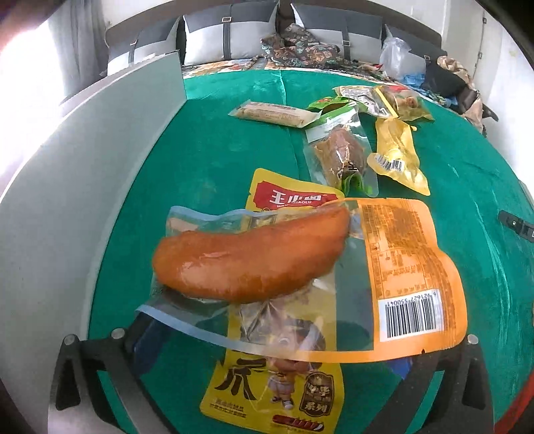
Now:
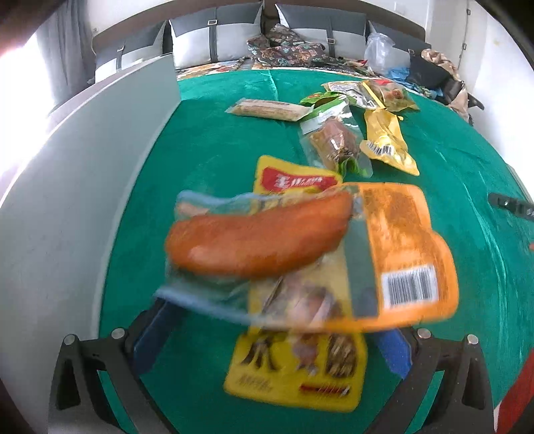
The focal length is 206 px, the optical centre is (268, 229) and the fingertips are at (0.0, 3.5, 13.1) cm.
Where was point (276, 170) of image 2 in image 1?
[272, 186]
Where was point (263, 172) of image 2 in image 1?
[258, 187]
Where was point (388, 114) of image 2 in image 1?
[401, 123]
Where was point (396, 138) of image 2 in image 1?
[408, 151]
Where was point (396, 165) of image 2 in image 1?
[406, 183]
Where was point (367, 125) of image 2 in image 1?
[378, 135]
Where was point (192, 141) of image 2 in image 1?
[192, 144]
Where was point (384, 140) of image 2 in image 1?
[395, 153]
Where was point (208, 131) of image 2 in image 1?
[210, 134]
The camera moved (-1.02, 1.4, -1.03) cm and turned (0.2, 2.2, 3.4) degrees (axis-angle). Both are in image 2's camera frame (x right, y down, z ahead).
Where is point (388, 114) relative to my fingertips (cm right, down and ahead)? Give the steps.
Same point in image 1: (401, 123)
Lens distortion: too large to triangulate
Estimated depth ≈ 21.0 cm
Right of the camera ≈ 16.2 cm
Down from the camera ≈ -15.4 cm
From the fingertips = (right, down, depth) - fingertips = (16.2, -15.4, 21.0) - (0.0, 3.5, 13.1) = (16.2, -18.9, 7.9) cm
Would closing now pinch that exact spot? no
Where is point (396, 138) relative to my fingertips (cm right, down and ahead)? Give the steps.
Same point in image 1: (408, 151)
Lens distortion: too large to triangulate
Estimated depth ≈ 18.6 cm
Right of the camera ≈ 14.7 cm
Down from the camera ≈ -10.4 cm
From the fingertips = (right, down, depth) - fingertips = (14.7, -10.4, 18.6) - (0.0, 3.5, 13.1) = (14.7, -13.9, 5.5) cm
Would closing now pinch that exact spot? no
